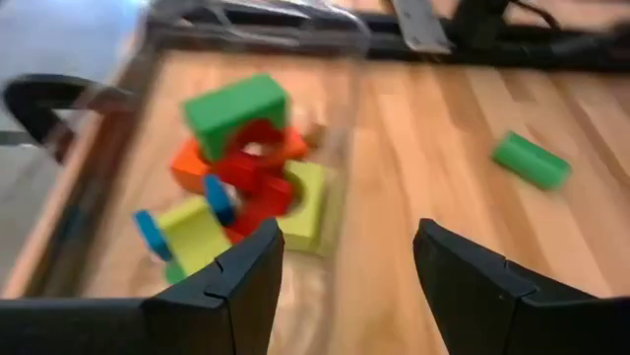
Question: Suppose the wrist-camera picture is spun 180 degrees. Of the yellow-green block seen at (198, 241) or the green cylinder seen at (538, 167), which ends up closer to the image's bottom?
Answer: the green cylinder

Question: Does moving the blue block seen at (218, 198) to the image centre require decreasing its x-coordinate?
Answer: no

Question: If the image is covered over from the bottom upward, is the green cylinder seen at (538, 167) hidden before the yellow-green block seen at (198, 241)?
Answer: no

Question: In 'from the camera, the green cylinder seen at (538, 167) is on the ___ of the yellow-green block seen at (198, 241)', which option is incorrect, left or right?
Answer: left

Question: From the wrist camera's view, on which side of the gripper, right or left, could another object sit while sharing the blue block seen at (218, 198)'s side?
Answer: left

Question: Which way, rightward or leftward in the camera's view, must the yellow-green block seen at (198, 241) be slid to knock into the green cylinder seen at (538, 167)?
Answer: rightward

